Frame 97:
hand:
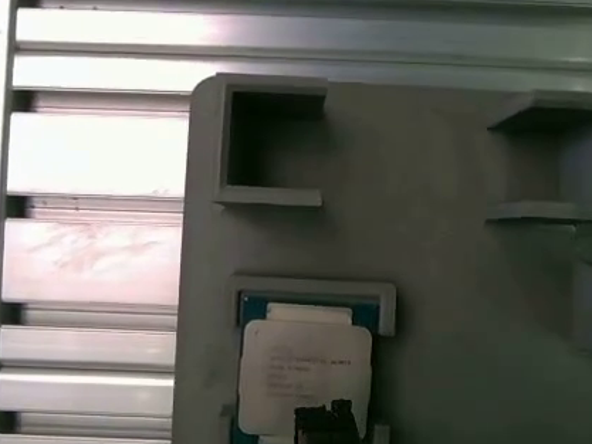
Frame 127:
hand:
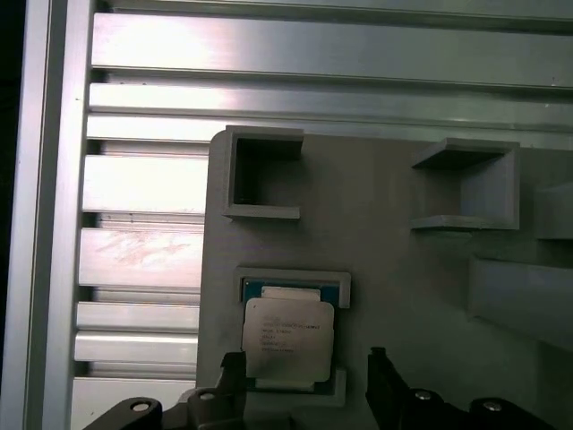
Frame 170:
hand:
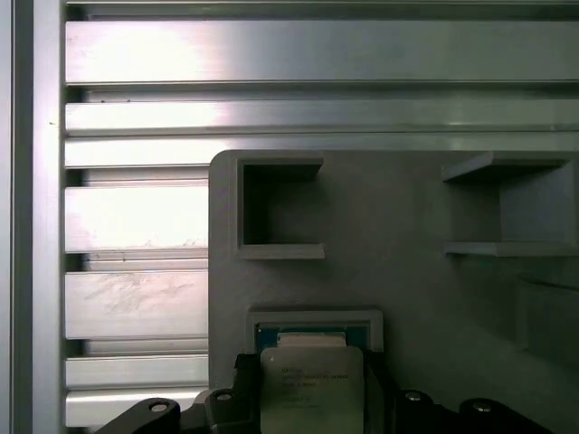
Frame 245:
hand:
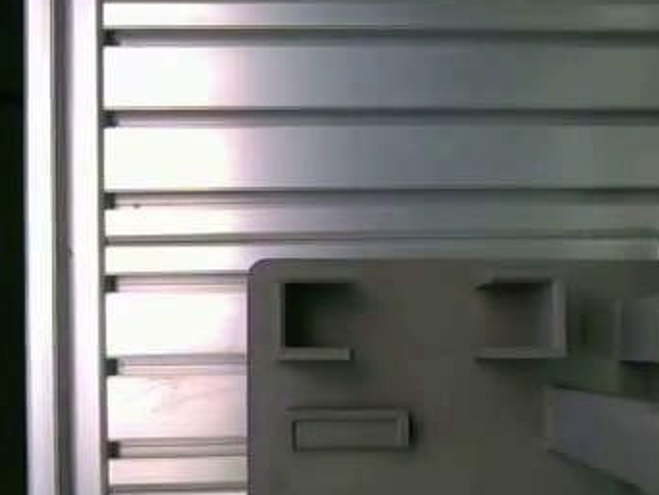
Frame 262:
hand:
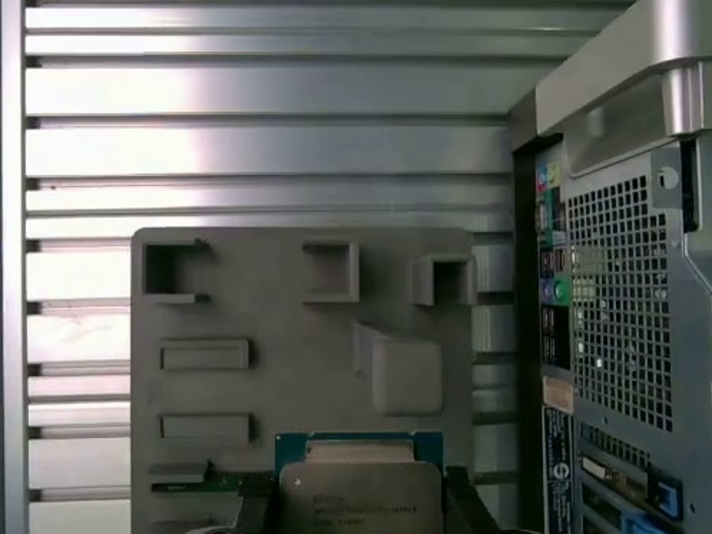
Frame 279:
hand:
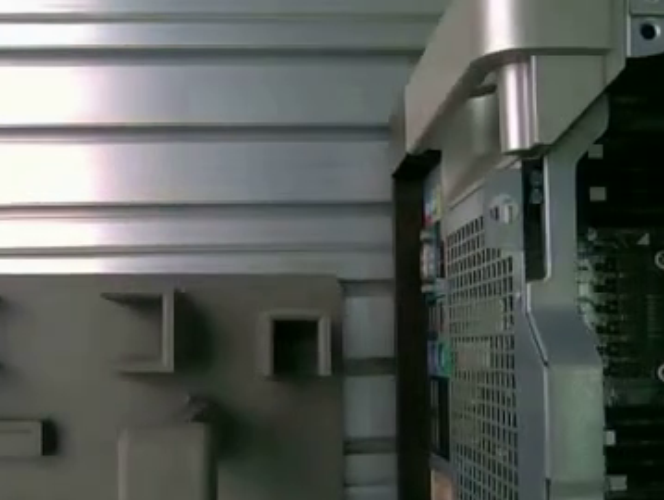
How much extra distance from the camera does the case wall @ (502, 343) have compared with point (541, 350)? About 3.4 cm.
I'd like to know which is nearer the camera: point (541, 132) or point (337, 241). Point (541, 132), I think.
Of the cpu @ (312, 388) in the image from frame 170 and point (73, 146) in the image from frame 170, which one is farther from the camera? Point (73, 146) in the image from frame 170 is further.
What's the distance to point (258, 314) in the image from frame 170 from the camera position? 15.2 cm.
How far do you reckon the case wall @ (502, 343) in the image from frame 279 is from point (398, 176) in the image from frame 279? roughly 14.1 cm
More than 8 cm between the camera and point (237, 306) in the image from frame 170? Yes.
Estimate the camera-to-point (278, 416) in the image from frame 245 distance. 35.7 cm or so.
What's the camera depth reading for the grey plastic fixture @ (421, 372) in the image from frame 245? I'd estimate 36.1 cm.
